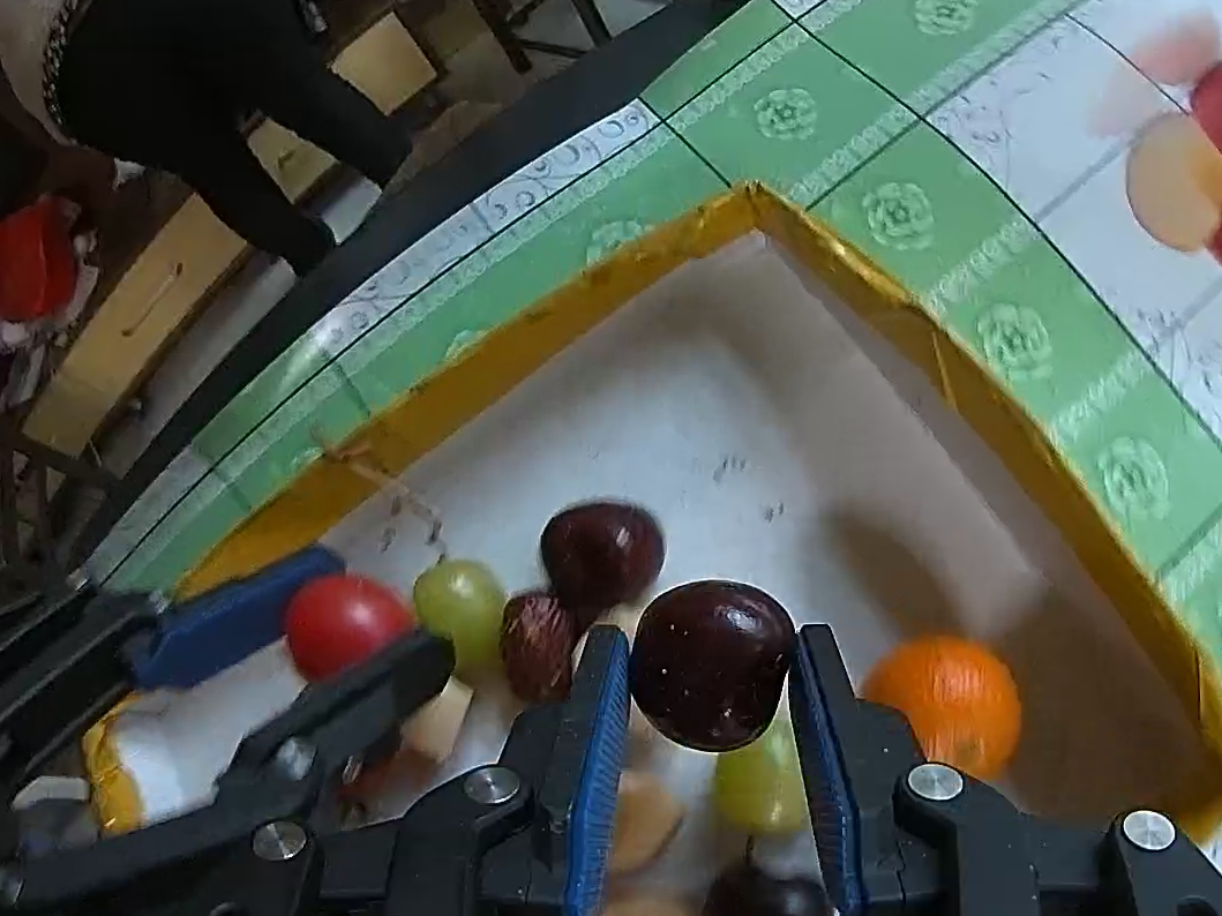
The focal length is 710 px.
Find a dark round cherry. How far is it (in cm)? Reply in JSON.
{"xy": [712, 646], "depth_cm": 11.1}
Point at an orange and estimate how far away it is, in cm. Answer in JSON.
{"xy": [956, 693], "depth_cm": 12.7}
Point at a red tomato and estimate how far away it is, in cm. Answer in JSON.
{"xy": [340, 620], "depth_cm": 13.4}
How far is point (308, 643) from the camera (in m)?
0.13
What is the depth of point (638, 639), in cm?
11.8
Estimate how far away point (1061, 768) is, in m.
0.14
